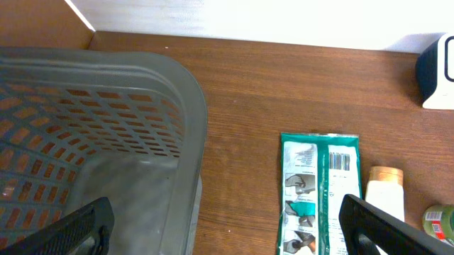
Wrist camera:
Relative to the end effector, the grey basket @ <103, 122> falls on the left.
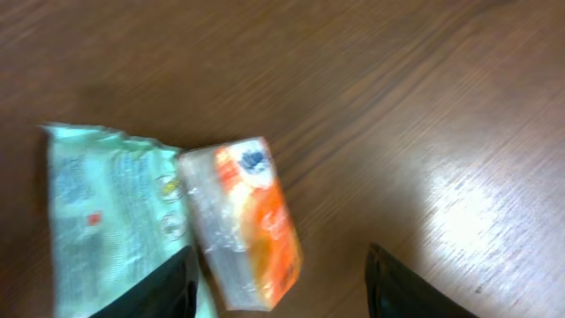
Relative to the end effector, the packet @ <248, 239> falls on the left.
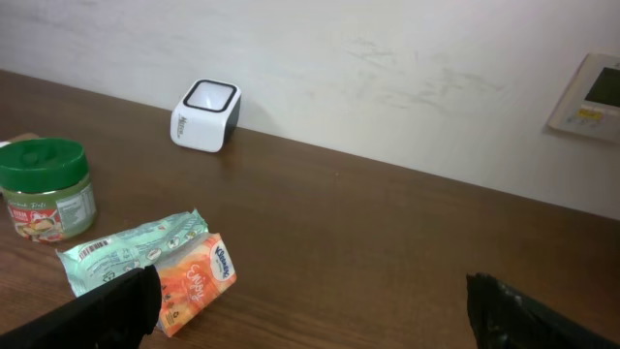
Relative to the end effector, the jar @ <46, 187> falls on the left.
